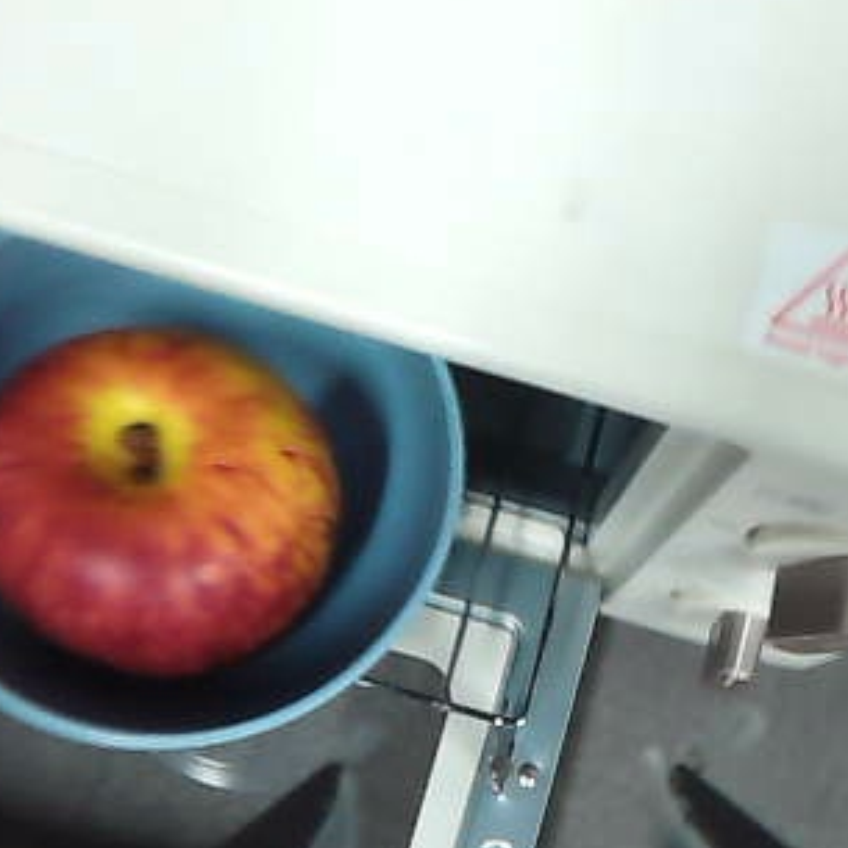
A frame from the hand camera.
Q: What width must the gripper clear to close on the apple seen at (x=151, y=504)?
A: roughly 7.3 centimeters
